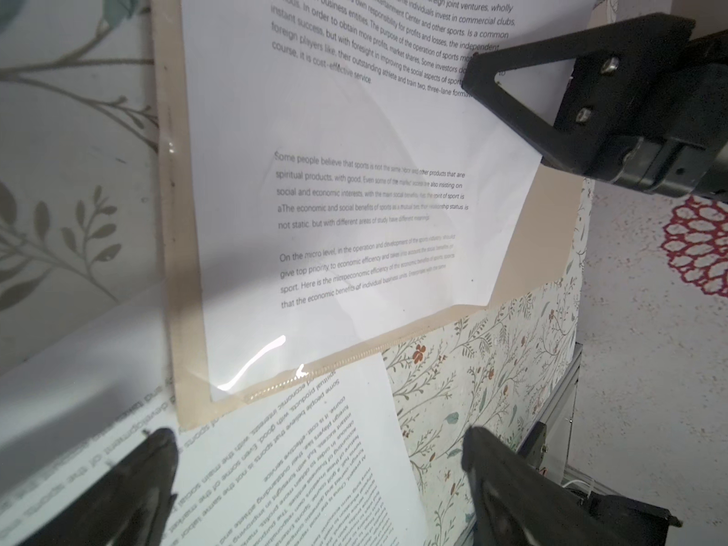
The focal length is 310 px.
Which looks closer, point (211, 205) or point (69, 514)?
point (69, 514)

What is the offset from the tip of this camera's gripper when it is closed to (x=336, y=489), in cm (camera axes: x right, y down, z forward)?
(-0.4, 6.9, 8.7)

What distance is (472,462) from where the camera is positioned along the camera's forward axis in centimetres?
9.7

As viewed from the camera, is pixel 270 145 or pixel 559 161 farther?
pixel 559 161

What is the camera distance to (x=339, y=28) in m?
0.131

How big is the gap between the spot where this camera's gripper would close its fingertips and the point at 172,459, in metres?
0.060

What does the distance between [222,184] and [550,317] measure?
0.464 m

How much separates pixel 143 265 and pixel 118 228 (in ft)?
0.043

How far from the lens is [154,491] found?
7.8cm

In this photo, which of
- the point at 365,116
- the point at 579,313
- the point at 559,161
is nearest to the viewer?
the point at 365,116

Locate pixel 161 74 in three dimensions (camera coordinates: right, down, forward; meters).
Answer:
(-0.063, -0.058, 0.087)

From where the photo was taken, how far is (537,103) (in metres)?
0.189

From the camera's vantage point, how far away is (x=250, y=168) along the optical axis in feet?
0.366

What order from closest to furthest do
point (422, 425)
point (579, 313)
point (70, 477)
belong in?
point (70, 477)
point (422, 425)
point (579, 313)

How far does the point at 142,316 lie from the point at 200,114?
0.066 m

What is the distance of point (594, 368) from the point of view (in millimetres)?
641

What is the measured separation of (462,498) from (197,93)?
0.389 m

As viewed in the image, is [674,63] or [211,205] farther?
[674,63]

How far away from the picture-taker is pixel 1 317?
2.74 inches

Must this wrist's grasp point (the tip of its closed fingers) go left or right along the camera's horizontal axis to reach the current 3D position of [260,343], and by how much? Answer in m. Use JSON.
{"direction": "left", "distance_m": 0.031}

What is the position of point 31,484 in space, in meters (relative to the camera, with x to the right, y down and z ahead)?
(-0.098, 0.059, 0.079)

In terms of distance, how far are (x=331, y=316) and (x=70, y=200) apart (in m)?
0.109

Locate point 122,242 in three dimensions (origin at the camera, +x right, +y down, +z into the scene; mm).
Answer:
(-76, -9, 87)

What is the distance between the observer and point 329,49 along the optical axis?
0.423 ft

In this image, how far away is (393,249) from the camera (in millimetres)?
181

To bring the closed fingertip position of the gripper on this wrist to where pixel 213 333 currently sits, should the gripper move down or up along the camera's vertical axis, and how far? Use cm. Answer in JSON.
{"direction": "up", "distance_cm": 2.9}

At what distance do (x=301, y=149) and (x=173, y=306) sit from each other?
0.077 meters
